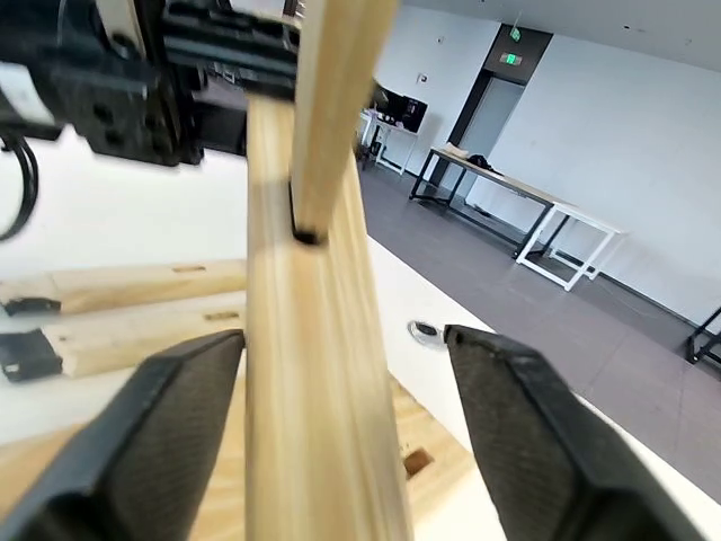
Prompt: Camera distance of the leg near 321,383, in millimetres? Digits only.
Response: 91

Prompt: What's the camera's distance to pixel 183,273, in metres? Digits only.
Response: 0.33

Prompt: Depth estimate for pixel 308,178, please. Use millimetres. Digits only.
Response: 96

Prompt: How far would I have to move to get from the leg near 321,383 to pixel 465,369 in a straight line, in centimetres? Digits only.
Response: 4

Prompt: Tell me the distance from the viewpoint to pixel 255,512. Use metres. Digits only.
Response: 0.08

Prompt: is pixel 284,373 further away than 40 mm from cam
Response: Yes.

